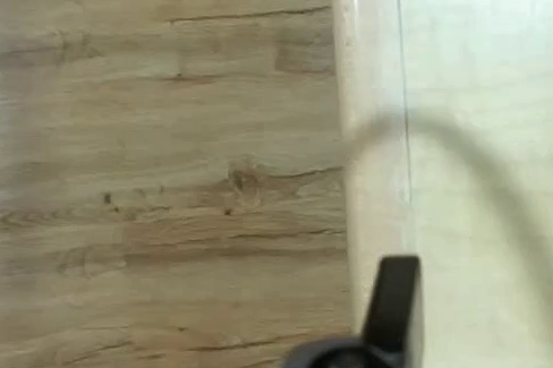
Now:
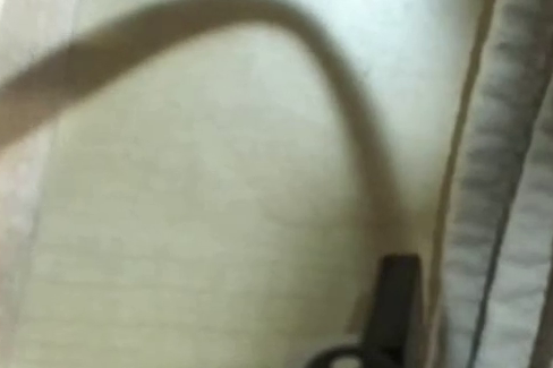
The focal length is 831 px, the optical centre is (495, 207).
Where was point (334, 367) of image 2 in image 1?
on the gripper
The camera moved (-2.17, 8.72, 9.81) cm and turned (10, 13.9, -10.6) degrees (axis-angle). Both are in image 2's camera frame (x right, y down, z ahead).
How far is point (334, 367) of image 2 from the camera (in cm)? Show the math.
In image 1: it moves with the camera, so can't triangulate
Depth by eye ≈ 11.5 cm
